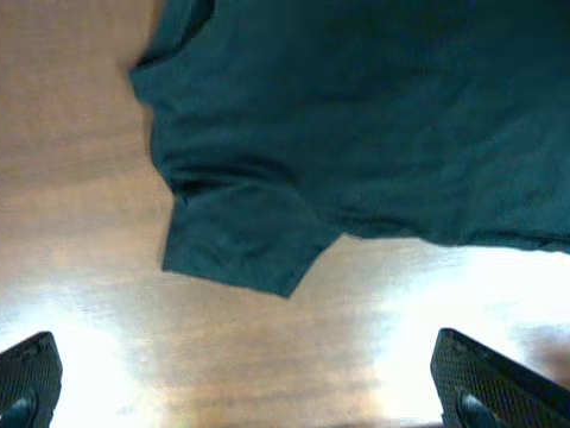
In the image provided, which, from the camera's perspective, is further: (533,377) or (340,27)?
(340,27)

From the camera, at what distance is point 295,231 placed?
1.157 ft

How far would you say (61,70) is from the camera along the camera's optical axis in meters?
0.304

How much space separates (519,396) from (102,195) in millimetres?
335

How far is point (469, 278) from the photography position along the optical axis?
0.381m

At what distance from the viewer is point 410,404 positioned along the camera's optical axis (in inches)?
16.11

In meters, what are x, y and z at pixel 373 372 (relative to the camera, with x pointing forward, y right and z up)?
(0.396, 0.088, -0.160)

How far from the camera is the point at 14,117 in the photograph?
30.9 cm

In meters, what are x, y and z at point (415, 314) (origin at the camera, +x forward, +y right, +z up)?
(0.385, 0.125, -0.097)

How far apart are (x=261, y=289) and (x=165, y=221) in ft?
0.359

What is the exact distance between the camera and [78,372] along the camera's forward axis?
0.369 m

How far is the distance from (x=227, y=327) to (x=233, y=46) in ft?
0.834

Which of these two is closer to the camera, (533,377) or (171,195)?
(533,377)

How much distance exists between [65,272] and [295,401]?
261 mm

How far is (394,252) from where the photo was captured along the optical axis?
36.8 cm

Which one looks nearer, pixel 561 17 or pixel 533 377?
pixel 533 377

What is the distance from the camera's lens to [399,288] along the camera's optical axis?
37.7 centimetres
